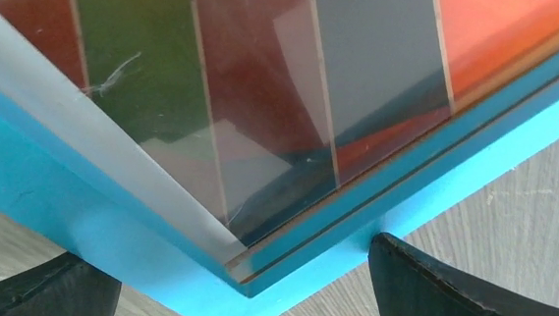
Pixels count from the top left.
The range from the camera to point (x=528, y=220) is 241 mm.
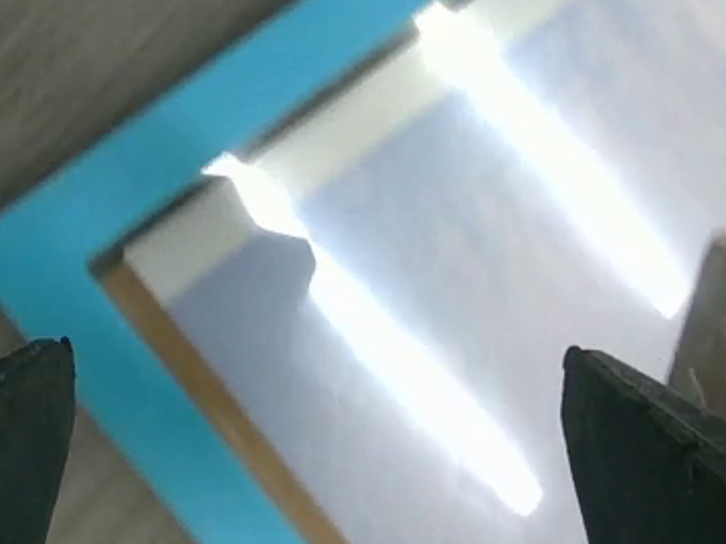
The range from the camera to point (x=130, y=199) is 203 mm.
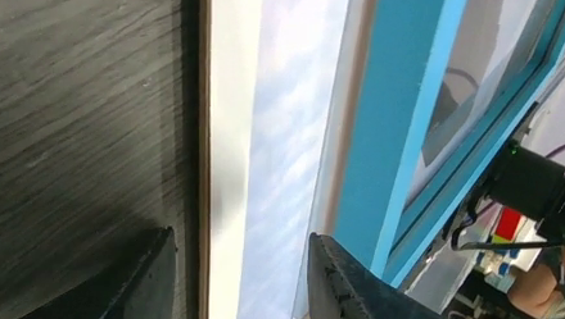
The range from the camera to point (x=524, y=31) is 404 mm.
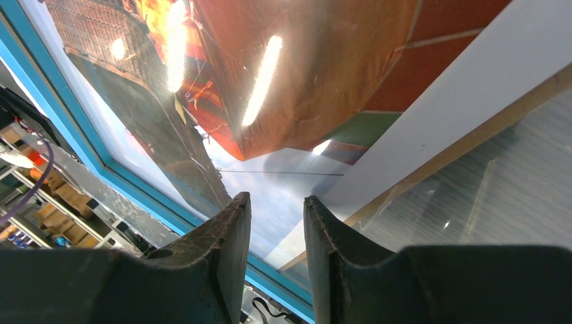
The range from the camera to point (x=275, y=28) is 89 mm.
